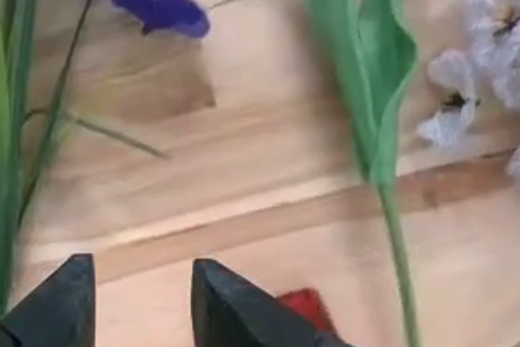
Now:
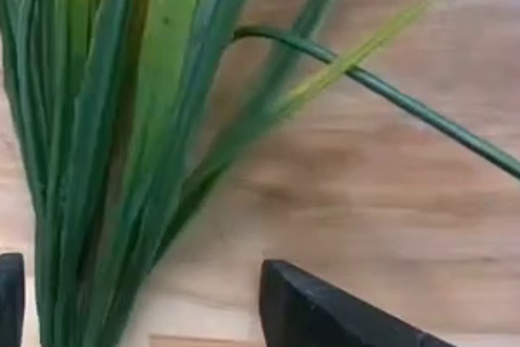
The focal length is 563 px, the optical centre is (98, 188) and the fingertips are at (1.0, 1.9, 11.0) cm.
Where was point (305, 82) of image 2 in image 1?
[57, 129]
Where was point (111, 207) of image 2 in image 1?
out of view
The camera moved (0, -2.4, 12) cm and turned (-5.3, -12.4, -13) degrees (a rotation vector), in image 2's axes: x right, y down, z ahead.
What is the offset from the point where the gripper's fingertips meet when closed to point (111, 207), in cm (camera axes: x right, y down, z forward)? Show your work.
In image 1: out of view, so can't triangulate
Estimated depth ≈ 11.1 cm
Right of the camera = (x − centre x) × depth ÷ focal length = (111 − 98) × 11.1 ÷ 563 = 0.3 cm
Down from the camera = (y − centre y) × depth ÷ focal length = (207 − 188) × 11.1 ÷ 563 = 0.4 cm
From the fingertips = (right, down, depth) − fingertips = (0.3, 0.4, 11.1) − (1.0, 1.9, 11.0) = (-0.7, -1.5, 0.1) cm
Would closing now pinch that exact spot? maybe
